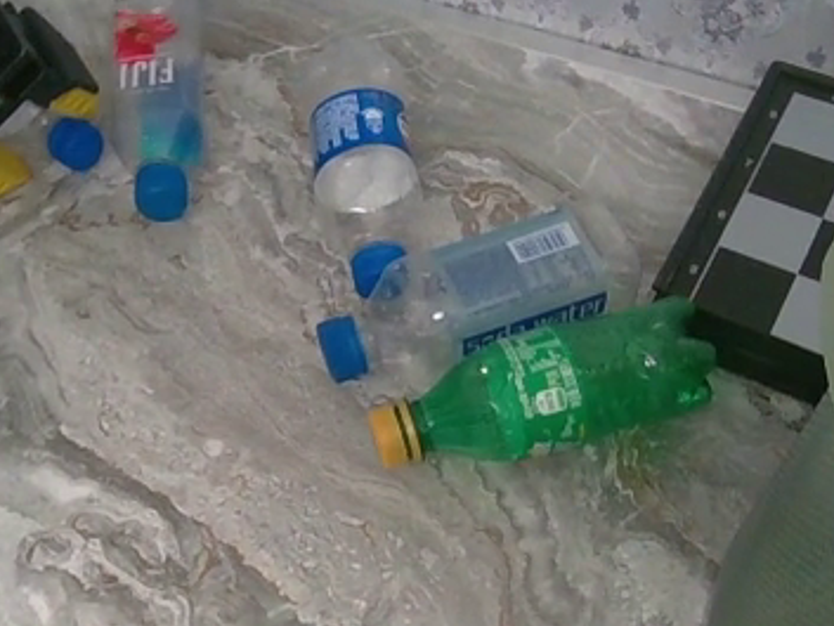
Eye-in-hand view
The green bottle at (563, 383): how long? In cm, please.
15.8
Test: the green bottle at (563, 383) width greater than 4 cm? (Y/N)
Y.
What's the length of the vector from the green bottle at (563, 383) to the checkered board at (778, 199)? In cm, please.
17.2
